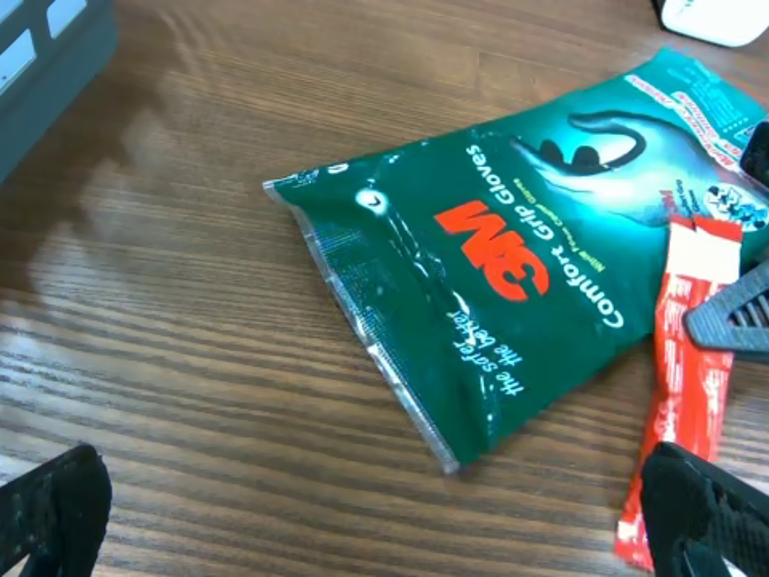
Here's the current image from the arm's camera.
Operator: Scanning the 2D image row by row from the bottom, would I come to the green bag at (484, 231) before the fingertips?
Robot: No.
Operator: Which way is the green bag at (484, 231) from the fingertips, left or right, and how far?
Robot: Around 4.8cm right.
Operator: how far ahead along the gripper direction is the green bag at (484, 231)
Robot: It's 15.0cm.
